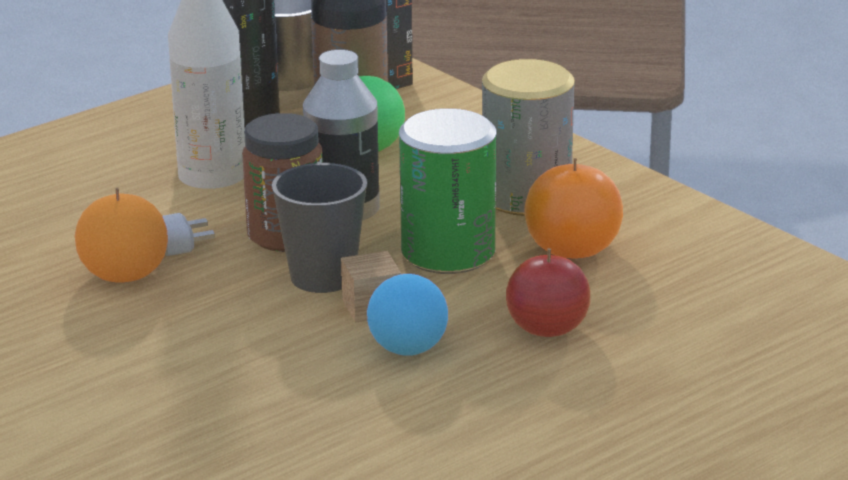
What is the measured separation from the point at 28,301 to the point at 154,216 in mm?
115

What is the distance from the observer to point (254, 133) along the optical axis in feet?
5.174

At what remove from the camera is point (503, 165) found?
5.380 feet

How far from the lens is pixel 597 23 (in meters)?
3.031

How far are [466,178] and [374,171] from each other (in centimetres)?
13.4

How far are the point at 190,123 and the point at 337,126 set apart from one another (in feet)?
0.476

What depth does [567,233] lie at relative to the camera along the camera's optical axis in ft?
5.105

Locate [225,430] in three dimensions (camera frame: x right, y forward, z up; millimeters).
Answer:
(-135, 1384, -129)

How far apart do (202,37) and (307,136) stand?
5.70 inches

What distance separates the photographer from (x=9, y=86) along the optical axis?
3.996m

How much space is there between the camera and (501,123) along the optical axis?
5.328ft

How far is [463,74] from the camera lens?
2.868m

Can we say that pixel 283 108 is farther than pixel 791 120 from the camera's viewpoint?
No

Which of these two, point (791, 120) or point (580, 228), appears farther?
point (791, 120)

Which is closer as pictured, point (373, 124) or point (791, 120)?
point (373, 124)

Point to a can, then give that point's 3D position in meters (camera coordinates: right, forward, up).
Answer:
(447, 190), at (0.018, 1.536, 0.037)

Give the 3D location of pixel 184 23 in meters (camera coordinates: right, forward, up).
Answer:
(-0.194, 1.652, 0.175)

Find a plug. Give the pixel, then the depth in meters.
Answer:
[184,233], 1.597 meters

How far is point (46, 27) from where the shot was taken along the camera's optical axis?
13.993 feet
